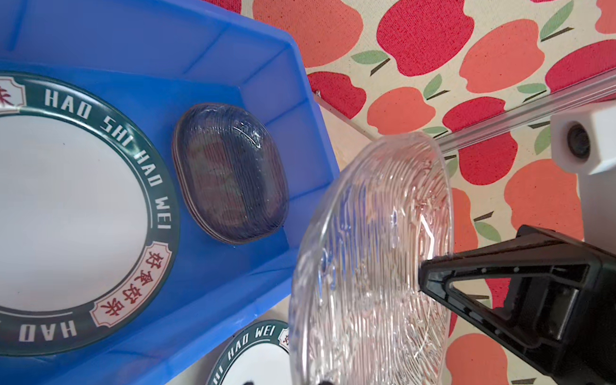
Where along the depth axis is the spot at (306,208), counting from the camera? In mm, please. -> 398
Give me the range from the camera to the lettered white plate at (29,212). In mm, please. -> 201
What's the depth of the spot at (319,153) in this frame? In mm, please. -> 377
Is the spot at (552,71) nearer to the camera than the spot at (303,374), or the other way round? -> spot at (303,374)
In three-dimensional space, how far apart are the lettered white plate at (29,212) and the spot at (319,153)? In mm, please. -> 272
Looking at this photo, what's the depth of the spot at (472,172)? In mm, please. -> 836
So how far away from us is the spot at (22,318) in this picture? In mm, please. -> 180
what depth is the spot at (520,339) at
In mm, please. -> 180
